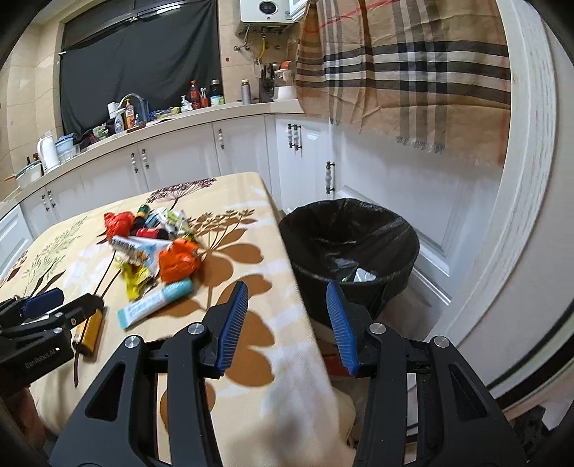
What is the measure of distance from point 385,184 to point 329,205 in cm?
16.4

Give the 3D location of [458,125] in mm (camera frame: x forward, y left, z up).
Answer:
(245, -273, 171)

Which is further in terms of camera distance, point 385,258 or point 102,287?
point 385,258

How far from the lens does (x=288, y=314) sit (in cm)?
17.3

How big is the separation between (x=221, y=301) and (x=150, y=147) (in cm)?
115.6

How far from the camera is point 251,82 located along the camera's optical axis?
141.6cm

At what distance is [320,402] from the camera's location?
0.109 meters

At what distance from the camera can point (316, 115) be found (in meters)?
0.615

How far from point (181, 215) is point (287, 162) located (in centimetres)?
91.6

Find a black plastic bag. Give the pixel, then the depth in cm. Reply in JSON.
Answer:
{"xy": [349, 247], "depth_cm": 51.1}

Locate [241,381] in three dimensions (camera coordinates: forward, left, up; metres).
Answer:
(0.125, 0.032, -0.103)

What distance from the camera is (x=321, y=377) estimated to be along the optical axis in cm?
12.5

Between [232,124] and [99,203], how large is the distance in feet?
3.064

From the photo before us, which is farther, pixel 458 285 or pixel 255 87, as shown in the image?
pixel 255 87

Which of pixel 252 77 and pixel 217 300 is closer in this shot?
pixel 217 300

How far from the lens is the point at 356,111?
1.452 feet

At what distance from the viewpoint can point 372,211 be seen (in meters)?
0.480

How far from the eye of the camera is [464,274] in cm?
34.2
